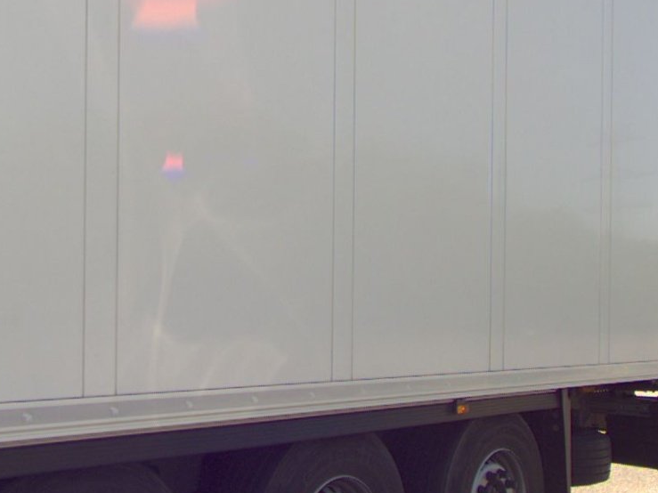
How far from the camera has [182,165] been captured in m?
3.05

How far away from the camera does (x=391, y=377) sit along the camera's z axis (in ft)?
12.1

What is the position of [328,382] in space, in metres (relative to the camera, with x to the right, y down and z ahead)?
(-0.02, 0.50, 3.39)

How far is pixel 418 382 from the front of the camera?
3.92m

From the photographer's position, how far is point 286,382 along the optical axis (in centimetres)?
333

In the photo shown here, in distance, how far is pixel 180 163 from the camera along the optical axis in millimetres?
3037

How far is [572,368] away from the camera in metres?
5.08

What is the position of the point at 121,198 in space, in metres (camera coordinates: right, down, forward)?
(-0.67, -0.15, 2.79)

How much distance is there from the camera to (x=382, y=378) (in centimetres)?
365

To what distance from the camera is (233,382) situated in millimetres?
3110

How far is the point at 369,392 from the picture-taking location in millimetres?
3857
